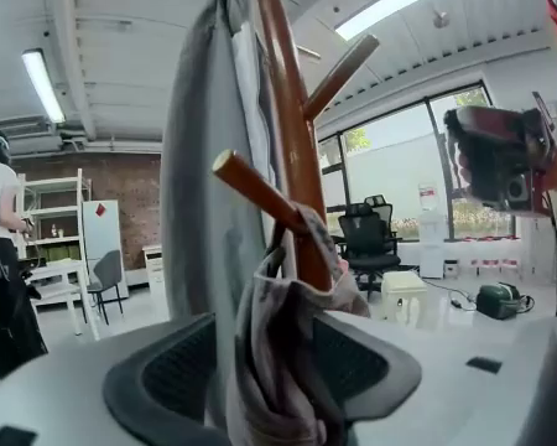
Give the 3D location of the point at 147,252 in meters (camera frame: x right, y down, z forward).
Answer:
(-1.926, 0.428, 2.386)

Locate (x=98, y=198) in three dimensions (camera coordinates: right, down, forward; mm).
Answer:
(-2918, -410, 2286)

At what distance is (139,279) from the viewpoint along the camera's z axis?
2609 millimetres

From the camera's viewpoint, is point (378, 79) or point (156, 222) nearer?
point (378, 79)

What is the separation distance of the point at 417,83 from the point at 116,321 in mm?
4980

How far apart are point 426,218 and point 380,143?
1549 millimetres

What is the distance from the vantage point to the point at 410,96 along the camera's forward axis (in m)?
2.214

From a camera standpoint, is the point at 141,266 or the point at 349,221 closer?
the point at 349,221

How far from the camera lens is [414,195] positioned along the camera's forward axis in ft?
8.706

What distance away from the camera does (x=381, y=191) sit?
3087 mm

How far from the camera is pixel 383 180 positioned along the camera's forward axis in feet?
10.015

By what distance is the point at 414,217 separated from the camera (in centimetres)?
267.1

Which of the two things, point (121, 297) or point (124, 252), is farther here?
point (124, 252)

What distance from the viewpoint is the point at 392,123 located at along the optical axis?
2.762 m

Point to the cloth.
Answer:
(281, 393)

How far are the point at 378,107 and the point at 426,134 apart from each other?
88.4cm

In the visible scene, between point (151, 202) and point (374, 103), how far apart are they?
4132 millimetres

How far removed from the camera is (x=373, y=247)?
6.975ft
